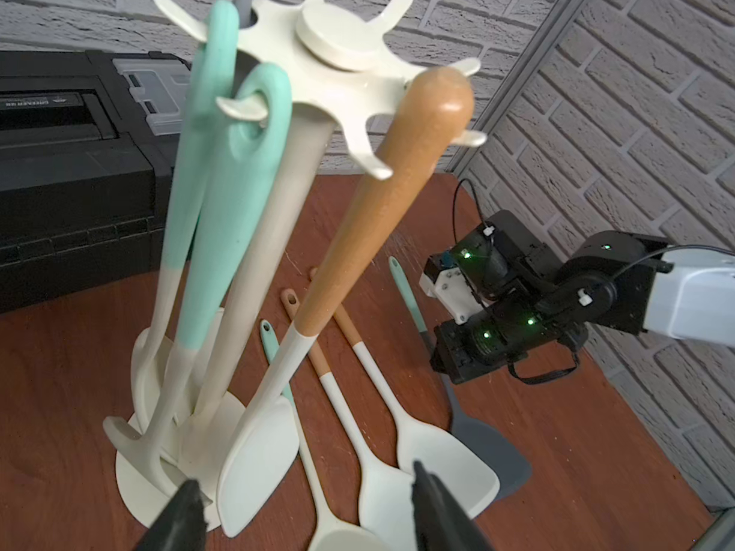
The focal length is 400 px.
Which direction along each gripper axis, and how far, to get the fingertips on the teal-handled utensil seen at x=244, y=167?
=> 1.8 centimeters left, 6.0 centimeters up, 4.3 centimeters forward
